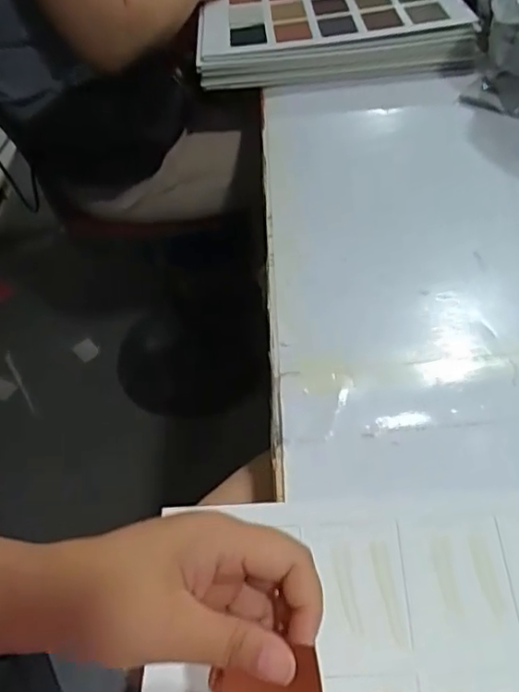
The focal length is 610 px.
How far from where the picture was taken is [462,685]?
1.044 feet

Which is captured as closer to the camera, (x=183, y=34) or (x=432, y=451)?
(x=432, y=451)

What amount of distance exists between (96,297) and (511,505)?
5.886ft

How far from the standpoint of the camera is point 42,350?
5.346 ft

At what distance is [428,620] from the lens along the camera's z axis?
33.9 centimetres

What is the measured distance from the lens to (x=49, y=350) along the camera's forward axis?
163.0cm

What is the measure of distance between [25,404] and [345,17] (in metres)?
1.224

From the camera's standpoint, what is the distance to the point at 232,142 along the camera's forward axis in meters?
0.922

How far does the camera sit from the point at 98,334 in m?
1.646

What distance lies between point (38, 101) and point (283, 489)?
713mm

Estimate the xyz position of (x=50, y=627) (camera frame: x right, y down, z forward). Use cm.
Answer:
(-8.5, 11.5, 26.4)

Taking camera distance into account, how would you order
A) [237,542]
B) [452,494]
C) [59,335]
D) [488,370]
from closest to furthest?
[237,542]
[452,494]
[488,370]
[59,335]

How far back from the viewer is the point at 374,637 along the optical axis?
334mm

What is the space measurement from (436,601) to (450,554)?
29 millimetres

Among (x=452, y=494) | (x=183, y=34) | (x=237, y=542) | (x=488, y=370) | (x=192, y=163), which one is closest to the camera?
(x=237, y=542)

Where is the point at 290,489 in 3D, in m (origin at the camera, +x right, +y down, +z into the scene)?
(0.021, 0.092, 0.393)

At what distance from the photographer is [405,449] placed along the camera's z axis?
1.336 ft

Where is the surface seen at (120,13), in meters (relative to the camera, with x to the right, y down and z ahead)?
(-0.178, -0.429, 0.783)

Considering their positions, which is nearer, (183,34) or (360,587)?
(360,587)

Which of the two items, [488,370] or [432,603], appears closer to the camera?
[432,603]

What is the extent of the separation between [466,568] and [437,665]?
0.056 meters

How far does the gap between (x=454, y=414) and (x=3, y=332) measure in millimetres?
1494

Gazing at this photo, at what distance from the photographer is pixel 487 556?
0.356 metres
